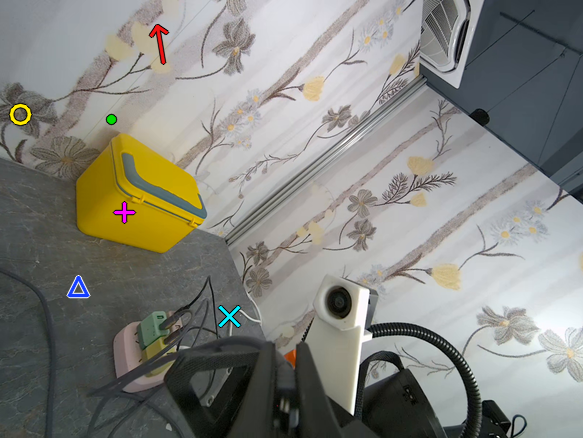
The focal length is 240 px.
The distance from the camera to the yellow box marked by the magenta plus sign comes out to 0.466 metres.
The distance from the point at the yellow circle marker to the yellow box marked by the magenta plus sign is 0.230 metres.
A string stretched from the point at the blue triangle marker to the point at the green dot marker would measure 0.322 metres.
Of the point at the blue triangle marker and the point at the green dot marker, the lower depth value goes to the point at the blue triangle marker.
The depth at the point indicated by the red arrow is 0.438 metres.
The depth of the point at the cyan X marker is 0.730 metres.
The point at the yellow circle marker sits 0.416 metres from the camera.
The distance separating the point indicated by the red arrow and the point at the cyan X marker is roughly 0.674 metres.
